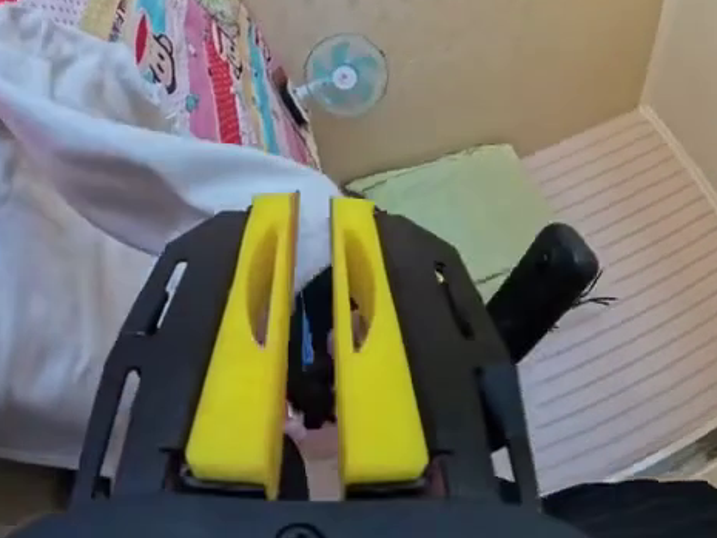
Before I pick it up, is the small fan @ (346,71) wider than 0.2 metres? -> Yes
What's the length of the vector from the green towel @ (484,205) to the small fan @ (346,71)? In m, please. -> Approx. 1.29 metres
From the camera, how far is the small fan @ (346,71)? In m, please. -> Approx. 1.81 metres
